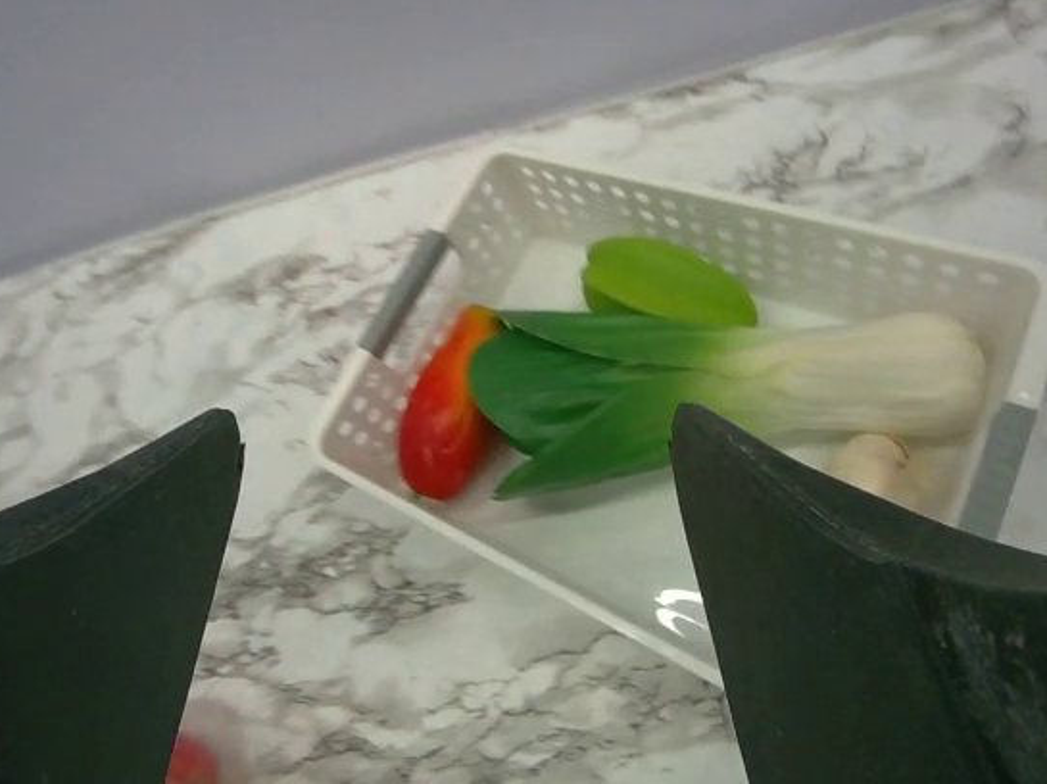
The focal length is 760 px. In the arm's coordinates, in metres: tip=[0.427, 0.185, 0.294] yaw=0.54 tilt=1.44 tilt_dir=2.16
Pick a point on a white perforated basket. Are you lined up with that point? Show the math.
White perforated basket: pixel (604, 548)
Spot straight below the gripper: (680, 645)
Offset right in the image: about -0.032 m
Offset up in the image: about 0.051 m
Image right, in the arm's axes = (cos(yaw), sin(yaw)) = (cos(0.54), sin(0.54)) = (0.858, 0.514)
Image up, in the arm's axes = (-sin(yaw), cos(yaw)) = (-0.514, 0.858)
Move = offset right * image right + offset up * image up = -0.032 * (0.858, 0.514) + 0.051 * (-0.514, 0.858) = (-0.054, 0.027) m
Goal = tip + move = (0.427, 0.185) + (-0.054, 0.027) = (0.373, 0.212) m
Distance to move = sqrt((-0.054)^2 + 0.027^2) = 0.060 m
Lined up (within 0.02 m)? 0.060 >= 0.02, so no
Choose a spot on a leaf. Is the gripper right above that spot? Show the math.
Leaf: pixel (638, 273)
Spot straight below the gripper: (680, 645)
Offset right in the image: about 0.013 m, ignoring height (the point only appears left of the landing spot because of the viewpoint)
Offset up in the image: about 0.179 m
Image right, in the arm's axes = (cos(yaw), sin(yaw)) = (cos(0.54), sin(0.54)) = (0.858, 0.514)
Image up, in the arm's axes = (-sin(yaw), cos(yaw)) = (-0.514, 0.858)
Move = offset right * image right + offset up * image up = 0.013 * (0.858, 0.514) + 0.179 * (-0.514, 0.858) = (-0.081, 0.160) m
Goal = tip + move = (0.427, 0.185) + (-0.081, 0.160) = (0.346, 0.345) m
Distance to move = sqrt((-0.081)^2 + 0.160^2) = 0.179 m
Lined up (within 0.02 m)? 0.179 >= 0.02, so no
